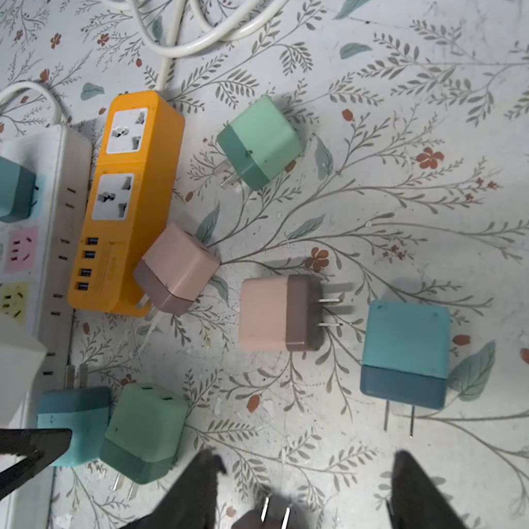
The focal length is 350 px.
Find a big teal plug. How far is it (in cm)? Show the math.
Location: (405, 356)
Edge pixels: (363, 349), (448, 358)
Size in pixels = √((448 − 363)² + (358 − 349)²) = 85 px
Physical size ≈ 4.0 cm
Distance = focal length × physical size ÷ size in pixels = 350 × 4.0 ÷ 85 = 16.5 cm
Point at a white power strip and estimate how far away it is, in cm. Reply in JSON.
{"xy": [63, 210], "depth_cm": 28.6}
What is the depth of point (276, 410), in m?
0.22
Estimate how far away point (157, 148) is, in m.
0.26
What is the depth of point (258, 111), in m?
0.23
